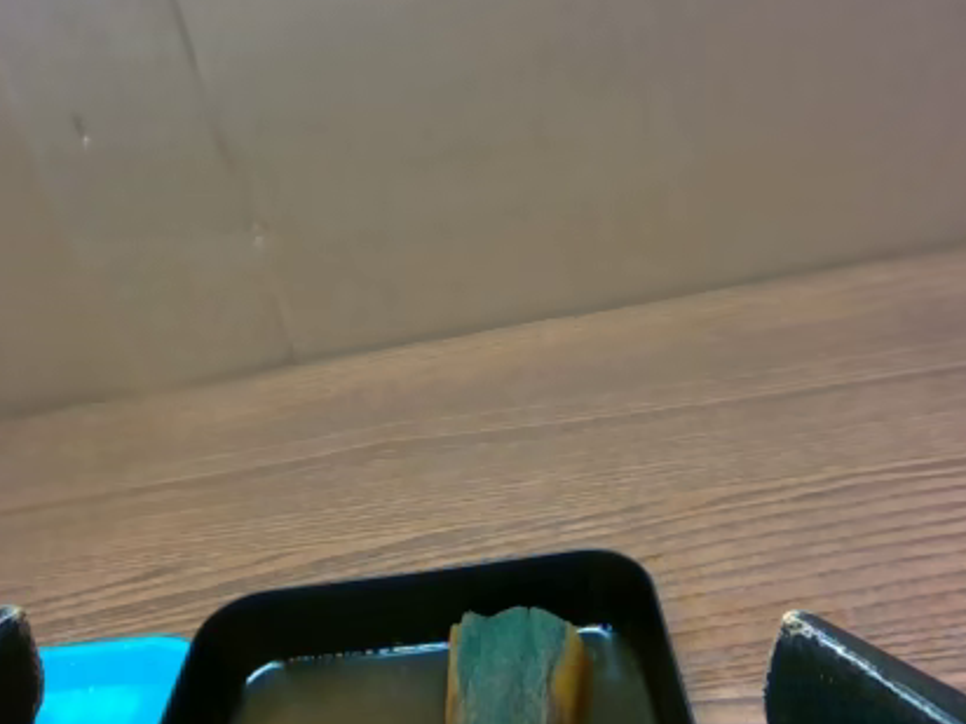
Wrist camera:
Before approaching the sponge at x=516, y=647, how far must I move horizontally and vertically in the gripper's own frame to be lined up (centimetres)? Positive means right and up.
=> 4.3, -14.1
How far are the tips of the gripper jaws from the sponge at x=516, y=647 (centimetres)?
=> 20.6
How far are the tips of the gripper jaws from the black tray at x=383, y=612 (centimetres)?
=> 24.2
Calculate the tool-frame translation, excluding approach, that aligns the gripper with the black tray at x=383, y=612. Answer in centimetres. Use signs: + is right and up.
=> -0.8, -15.9
